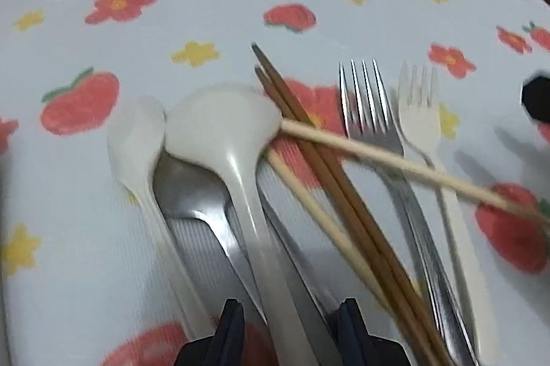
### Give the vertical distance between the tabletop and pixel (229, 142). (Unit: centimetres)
Roughly 2.1 centimetres

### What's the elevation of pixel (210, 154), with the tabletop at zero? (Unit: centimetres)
Roughly 1.9 centimetres

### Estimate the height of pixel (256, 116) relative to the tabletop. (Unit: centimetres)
Roughly 2.0 centimetres

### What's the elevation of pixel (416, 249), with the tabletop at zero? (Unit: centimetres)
Roughly 0.0 centimetres

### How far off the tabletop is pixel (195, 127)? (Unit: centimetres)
Roughly 2.1 centimetres

